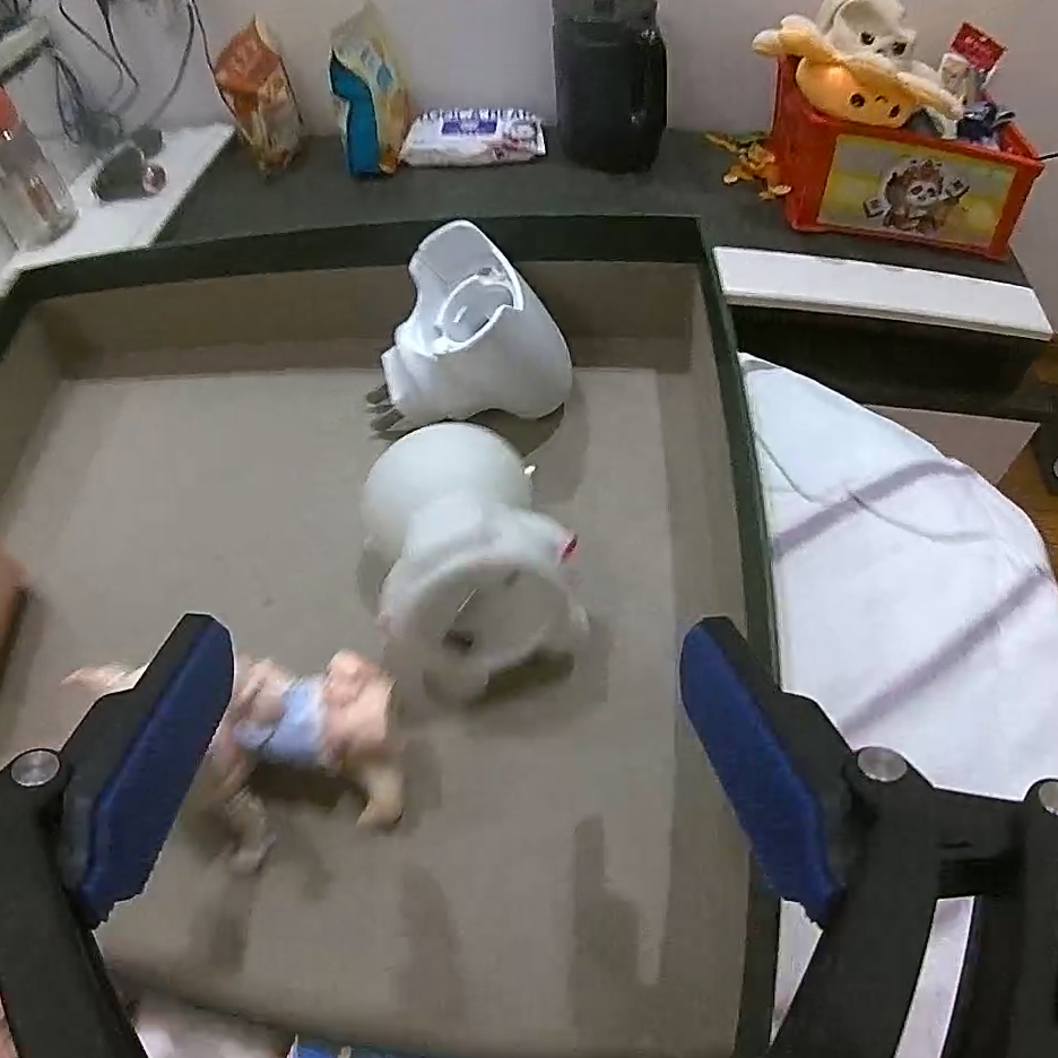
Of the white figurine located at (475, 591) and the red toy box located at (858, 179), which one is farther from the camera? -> the red toy box
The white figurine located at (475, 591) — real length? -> approx. 6.9 cm
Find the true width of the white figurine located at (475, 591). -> approx. 4.3 cm
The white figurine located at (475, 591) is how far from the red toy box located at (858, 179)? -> approx. 77.6 cm
